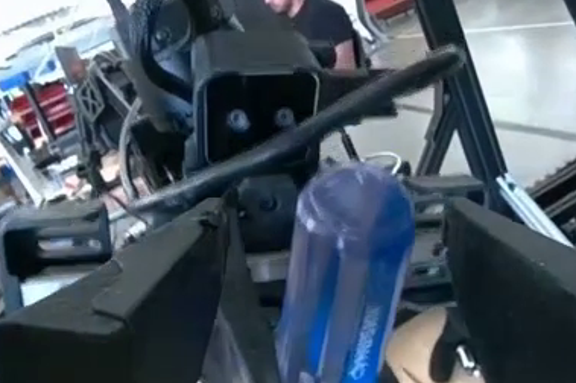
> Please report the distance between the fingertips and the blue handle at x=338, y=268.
1.2 centimeters.
